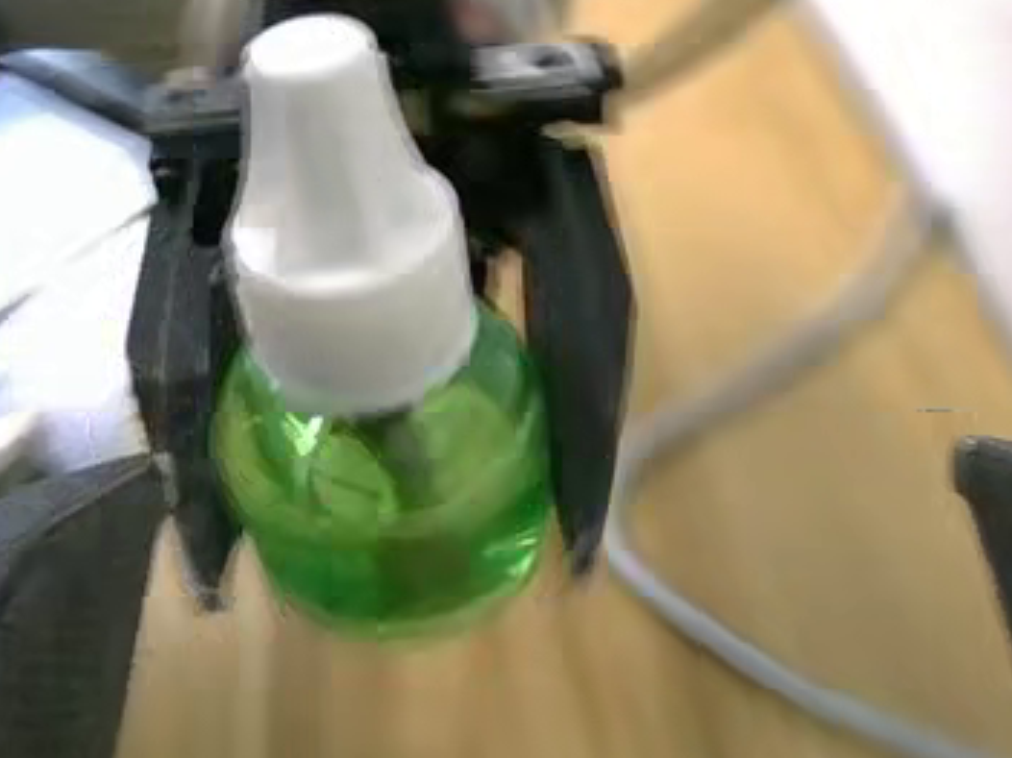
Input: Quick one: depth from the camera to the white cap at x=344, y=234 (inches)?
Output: 4.4 in
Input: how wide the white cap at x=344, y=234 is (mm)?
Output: 24 mm
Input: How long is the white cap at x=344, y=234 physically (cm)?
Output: 4.2 cm
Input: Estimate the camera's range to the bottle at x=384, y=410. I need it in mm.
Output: 125 mm
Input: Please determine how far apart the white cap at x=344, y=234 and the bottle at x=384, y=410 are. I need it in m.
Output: 0.023 m
